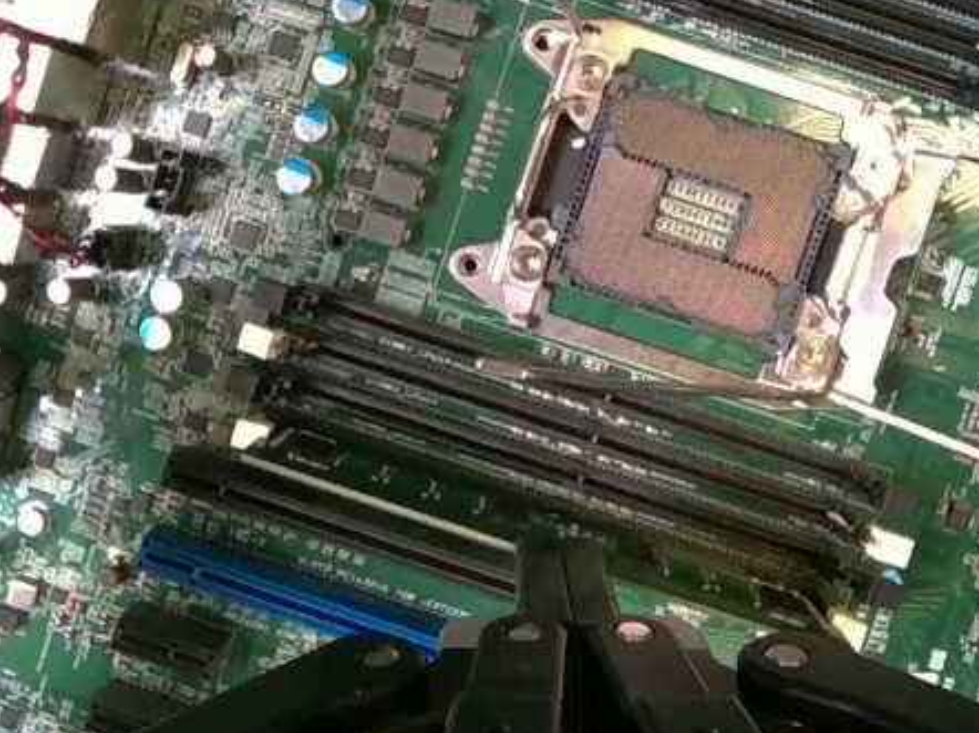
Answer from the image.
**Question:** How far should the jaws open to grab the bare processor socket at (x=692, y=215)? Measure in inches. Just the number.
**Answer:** 2.3

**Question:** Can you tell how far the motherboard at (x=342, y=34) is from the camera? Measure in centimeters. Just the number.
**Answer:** 20.9

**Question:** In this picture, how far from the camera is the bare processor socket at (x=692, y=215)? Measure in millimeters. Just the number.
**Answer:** 207

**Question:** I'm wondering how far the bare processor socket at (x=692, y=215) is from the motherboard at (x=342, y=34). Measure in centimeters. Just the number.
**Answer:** 9.4

